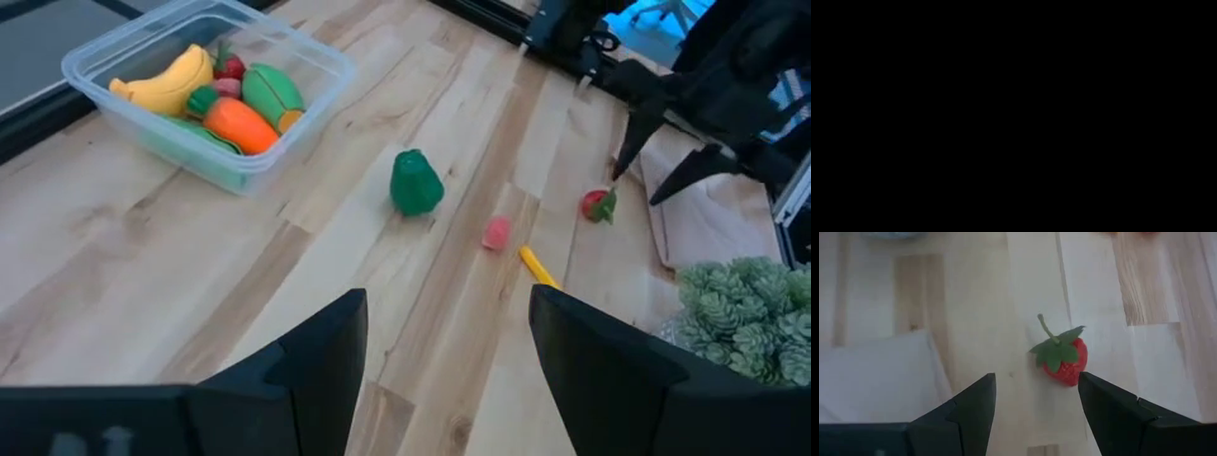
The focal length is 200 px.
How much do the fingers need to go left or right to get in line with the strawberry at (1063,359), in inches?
right 0.8 inches
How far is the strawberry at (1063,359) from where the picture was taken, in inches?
5.4 inches
